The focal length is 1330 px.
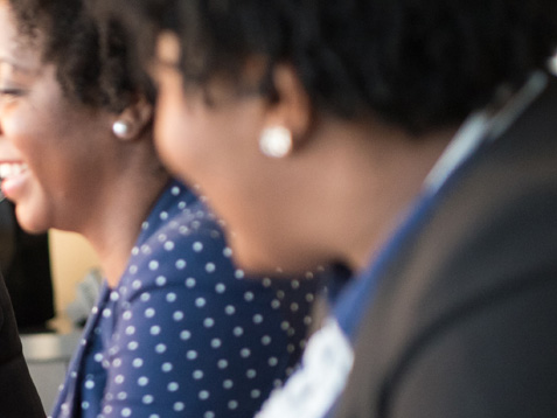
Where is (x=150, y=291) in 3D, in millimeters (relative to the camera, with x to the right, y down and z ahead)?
(-96, 62, 990)

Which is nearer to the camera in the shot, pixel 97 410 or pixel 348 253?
pixel 348 253

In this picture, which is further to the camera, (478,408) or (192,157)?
(192,157)

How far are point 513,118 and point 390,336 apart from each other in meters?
0.15

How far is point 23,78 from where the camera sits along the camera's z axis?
1.17 meters

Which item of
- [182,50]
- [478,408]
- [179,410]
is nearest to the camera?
[478,408]

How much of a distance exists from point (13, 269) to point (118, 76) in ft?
6.53

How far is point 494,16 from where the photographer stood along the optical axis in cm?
65

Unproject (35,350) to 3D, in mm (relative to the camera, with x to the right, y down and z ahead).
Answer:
(-520, 304, 2813)

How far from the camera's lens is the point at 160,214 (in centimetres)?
114

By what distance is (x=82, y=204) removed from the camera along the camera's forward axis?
3.90 feet

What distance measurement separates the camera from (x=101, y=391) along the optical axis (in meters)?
1.10

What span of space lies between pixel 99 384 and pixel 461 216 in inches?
22.3

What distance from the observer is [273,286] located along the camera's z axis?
1009mm

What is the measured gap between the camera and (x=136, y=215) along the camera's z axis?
3.88 feet

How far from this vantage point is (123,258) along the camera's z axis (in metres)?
1.19

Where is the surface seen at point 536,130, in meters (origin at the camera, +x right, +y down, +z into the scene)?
(0.12, -0.04, 0.66)

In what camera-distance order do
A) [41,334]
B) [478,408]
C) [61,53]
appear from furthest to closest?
[41,334] > [61,53] > [478,408]

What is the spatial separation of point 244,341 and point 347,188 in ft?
1.03

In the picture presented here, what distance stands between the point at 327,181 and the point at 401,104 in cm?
7

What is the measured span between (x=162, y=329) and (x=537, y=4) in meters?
0.41

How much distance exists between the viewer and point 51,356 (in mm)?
2803

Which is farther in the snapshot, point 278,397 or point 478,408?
point 278,397
